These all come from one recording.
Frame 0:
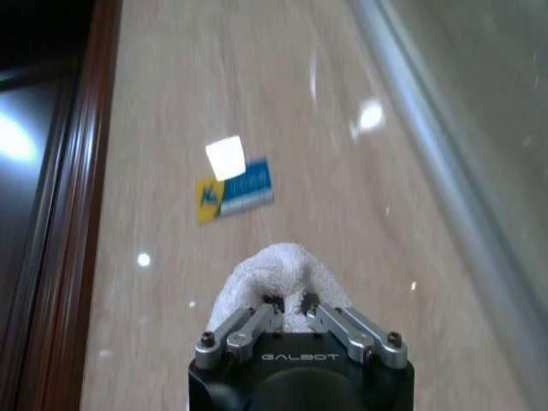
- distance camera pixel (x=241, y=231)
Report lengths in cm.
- 37.5 cm
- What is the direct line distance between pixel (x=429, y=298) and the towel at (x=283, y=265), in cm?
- 22.6 cm
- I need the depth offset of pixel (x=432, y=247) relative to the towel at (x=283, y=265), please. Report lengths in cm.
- 15.2 cm
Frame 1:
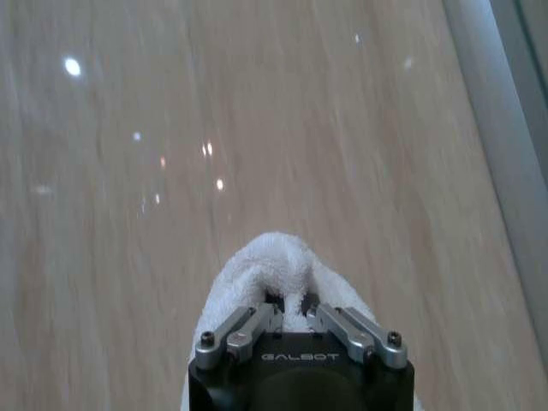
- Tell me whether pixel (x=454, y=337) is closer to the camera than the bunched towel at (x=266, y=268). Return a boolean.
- false
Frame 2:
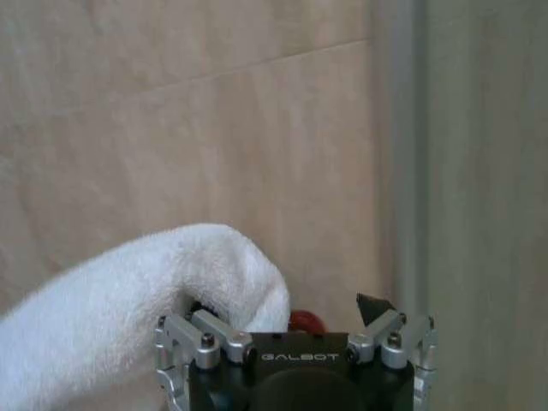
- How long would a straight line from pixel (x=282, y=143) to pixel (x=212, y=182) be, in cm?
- 7.7 cm
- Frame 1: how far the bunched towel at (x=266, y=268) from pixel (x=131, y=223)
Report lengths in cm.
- 13.7 cm
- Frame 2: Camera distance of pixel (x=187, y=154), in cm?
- 27.9 cm
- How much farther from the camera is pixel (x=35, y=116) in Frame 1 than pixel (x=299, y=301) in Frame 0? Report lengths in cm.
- 7.0 cm
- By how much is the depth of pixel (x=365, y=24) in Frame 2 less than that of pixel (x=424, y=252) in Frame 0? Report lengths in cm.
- 10.7 cm
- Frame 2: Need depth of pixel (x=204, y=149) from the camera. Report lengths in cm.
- 27.7 cm
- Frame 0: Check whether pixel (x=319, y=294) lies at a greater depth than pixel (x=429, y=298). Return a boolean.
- false
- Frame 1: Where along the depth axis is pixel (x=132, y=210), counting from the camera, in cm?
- 25.2 cm
